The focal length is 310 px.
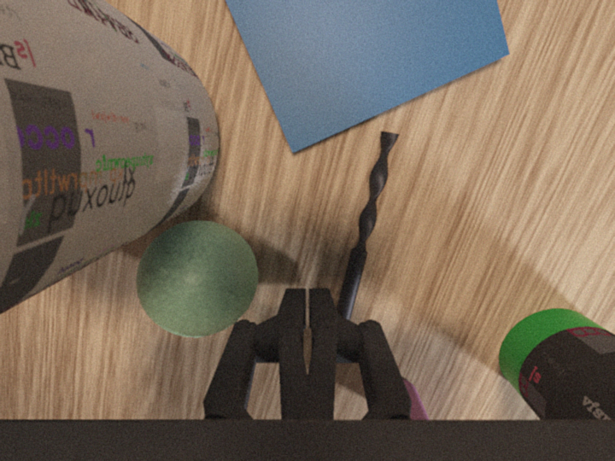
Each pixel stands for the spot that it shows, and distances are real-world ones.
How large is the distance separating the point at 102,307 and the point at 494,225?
179 millimetres

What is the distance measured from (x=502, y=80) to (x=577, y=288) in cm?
9.9

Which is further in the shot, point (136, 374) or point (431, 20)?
point (136, 374)

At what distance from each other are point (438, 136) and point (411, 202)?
0.03 meters

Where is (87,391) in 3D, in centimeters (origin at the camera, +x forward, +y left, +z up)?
(15.9, 11.1, -8.1)

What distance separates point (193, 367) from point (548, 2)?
210 mm

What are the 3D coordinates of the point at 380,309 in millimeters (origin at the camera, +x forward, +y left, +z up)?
(146, -34, -37)

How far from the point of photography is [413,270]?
140 mm

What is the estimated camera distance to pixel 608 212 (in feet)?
0.43

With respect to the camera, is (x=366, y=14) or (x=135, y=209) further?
(x=366, y=14)

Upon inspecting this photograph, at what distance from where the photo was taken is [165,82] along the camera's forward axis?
80 millimetres

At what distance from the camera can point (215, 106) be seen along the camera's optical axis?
0.400 ft

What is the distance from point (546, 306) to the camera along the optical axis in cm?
14.5

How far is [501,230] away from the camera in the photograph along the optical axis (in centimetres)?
13.5

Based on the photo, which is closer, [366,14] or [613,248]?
[366,14]

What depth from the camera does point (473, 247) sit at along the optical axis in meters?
0.14

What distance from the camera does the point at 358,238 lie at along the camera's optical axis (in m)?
0.14

